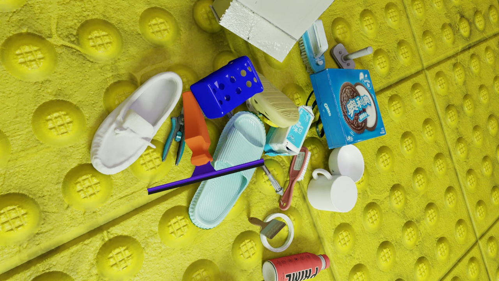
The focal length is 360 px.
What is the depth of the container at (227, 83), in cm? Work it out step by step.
Opposite edges: (199, 105), (256, 70)
True span parallel to the image plane ≈ 13.8 cm
Apparent span = √((256 - 199)² + (105 - 70)²) = 67 px
Depth = focal length · true span / apparent span = 360 · 13.8 / 67 = 74.1 cm
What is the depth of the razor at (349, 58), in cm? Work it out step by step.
Opposite edges: (331, 49), (372, 53)
True span parallel to the image plane ≈ 11.4 cm
Apparent span = √((372 - 331)² + (53 - 49)²) = 41 px
Depth = focal length · true span / apparent span = 360 · 11.4 / 41 = 100.1 cm
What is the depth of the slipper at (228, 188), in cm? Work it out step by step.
Opposite edges: (255, 114), (204, 229)
True span parallel to the image plane ≈ 27.0 cm
Apparent span = √((255 - 204)² + (229 - 114)²) = 126 px
Depth = focal length · true span / apparent span = 360 · 27.0 / 126 = 77.1 cm
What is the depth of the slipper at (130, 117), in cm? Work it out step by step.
Opposite edges: (91, 164), (182, 80)
True span parallel to the image plane ≈ 24.3 cm
Apparent span = √((182 - 91)² + (164 - 80)²) = 124 px
Depth = focal length · true span / apparent span = 360 · 24.3 / 124 = 70.5 cm
